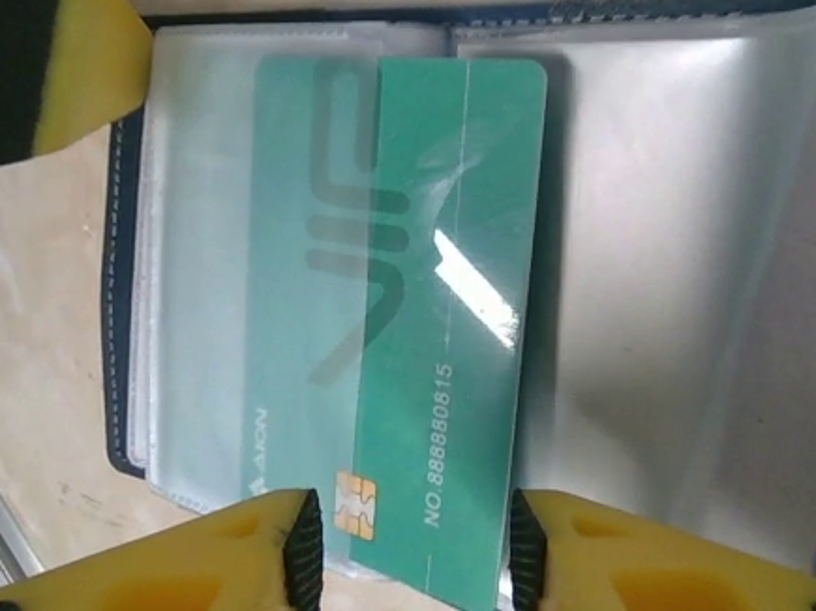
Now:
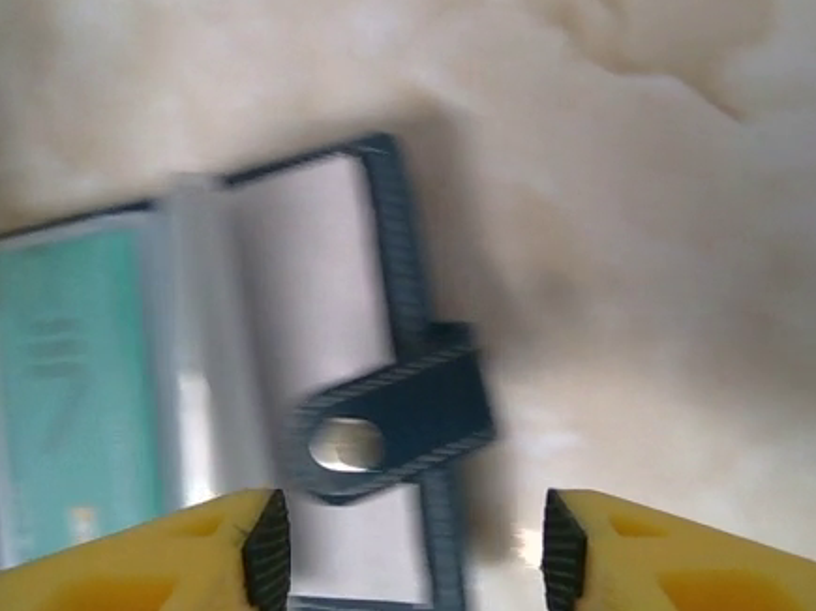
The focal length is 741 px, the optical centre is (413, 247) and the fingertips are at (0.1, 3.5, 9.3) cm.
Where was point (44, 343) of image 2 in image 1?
[230, 177]
